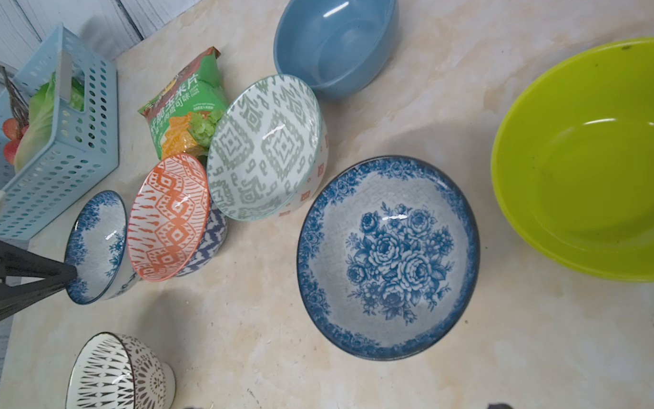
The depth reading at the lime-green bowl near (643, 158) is 17.2 cm.
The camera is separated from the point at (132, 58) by 53.8 cm.
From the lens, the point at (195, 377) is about 30.9 cm away.
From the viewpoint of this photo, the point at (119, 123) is 50.7 cm away.
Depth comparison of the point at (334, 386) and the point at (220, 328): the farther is the point at (220, 328).
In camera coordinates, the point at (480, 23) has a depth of 25.3 cm.
